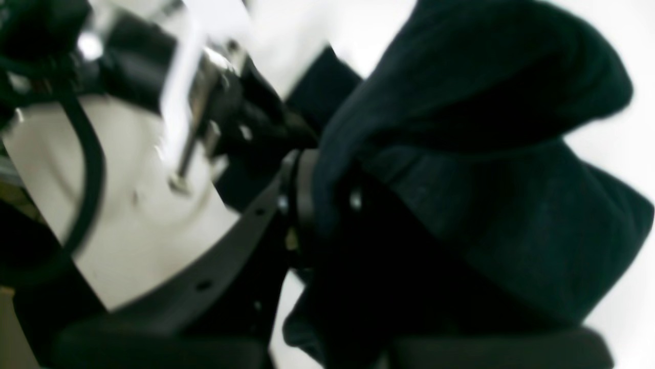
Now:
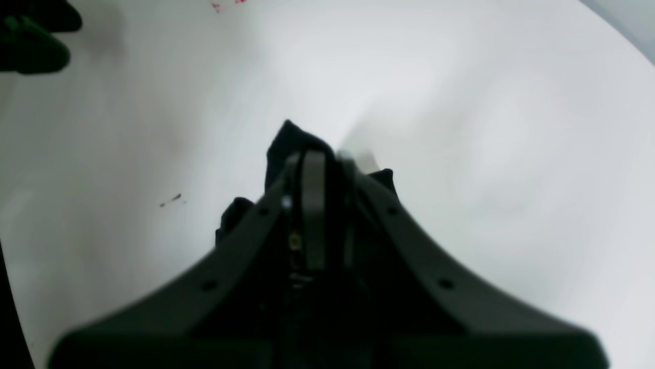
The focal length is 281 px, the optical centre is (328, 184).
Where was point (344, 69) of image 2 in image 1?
out of view
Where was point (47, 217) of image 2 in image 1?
[67, 155]
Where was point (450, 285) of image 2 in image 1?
on the gripper
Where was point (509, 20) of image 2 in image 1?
out of view
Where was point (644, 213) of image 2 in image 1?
out of view
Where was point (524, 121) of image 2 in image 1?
out of view
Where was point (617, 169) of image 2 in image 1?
out of view
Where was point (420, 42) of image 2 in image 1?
out of view
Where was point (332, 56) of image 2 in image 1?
out of view
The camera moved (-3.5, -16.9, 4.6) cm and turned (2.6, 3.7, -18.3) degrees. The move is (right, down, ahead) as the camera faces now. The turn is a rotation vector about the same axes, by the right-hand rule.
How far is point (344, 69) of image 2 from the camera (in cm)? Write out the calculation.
Match in image 1: out of view, so can't triangulate
Estimated depth ≈ 34.1 cm
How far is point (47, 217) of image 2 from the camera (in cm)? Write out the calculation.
Match in image 1: (67, 155)
Lens distortion: small
With the camera's turn undone = (67, 155) rotated by (-2.6, -3.7, 18.3) degrees = (56, 79)
Parallax in y = 79 − 217 = -138 px
Pixels from centre = 79 − 184 = -105 px
Depth = (focal length × move down − pixels from centre × move ahead) ÷ parallax = (281 × (-16.9) − (-105) × 4.6) ÷ (-138) = (-4748.9 − (-483)) ÷ (-138) = -4265.9 ÷ (-138) = 30.9 cm
